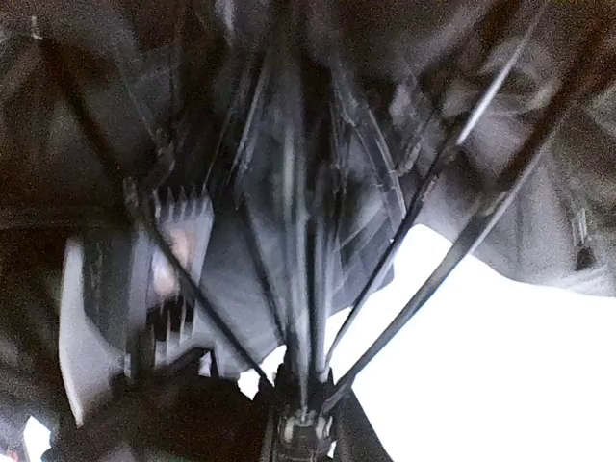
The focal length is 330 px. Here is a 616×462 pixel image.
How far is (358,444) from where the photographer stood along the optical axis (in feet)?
0.201

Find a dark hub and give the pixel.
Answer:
[300,423]
